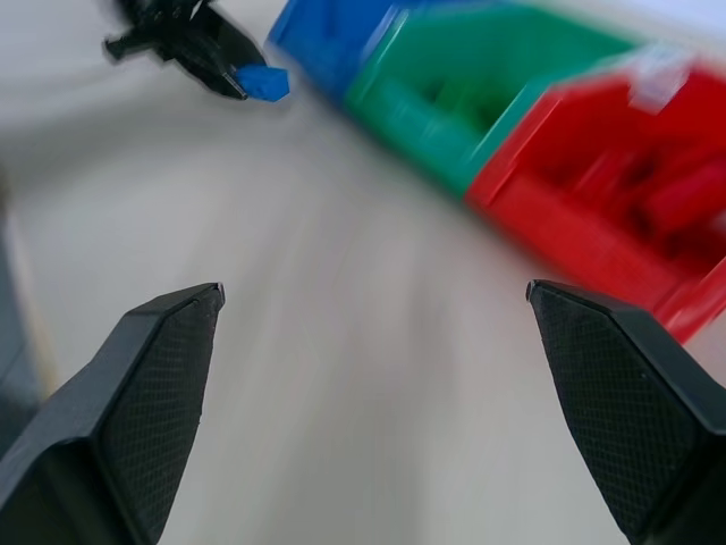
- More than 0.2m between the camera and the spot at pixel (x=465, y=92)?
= yep
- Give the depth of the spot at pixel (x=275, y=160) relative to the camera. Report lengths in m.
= 0.292
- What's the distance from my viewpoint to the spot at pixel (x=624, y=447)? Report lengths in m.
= 0.068
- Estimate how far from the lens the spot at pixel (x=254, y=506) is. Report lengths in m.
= 0.143
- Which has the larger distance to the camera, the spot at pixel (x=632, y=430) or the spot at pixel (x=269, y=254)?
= spot at pixel (x=269, y=254)
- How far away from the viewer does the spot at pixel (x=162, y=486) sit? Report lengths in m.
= 0.068
